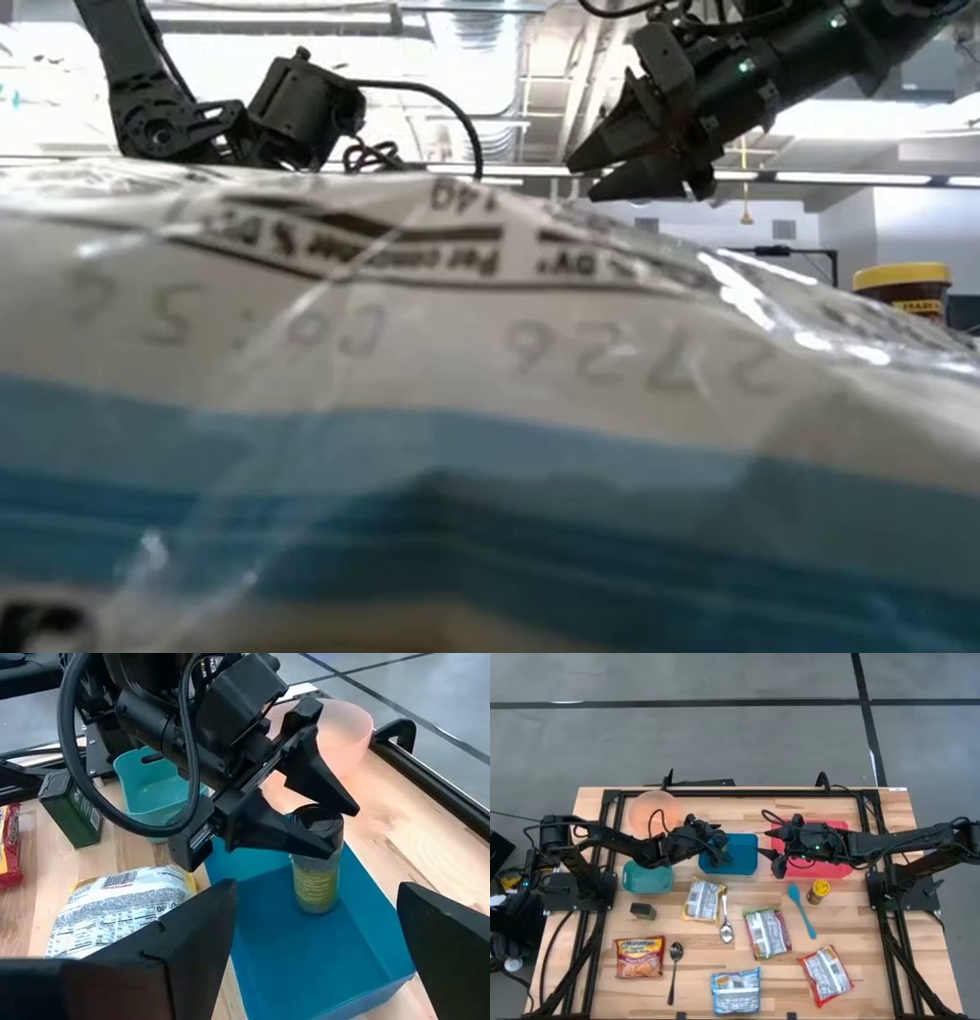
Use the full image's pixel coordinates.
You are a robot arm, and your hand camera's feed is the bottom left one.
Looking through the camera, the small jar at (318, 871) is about 0.281 m away.
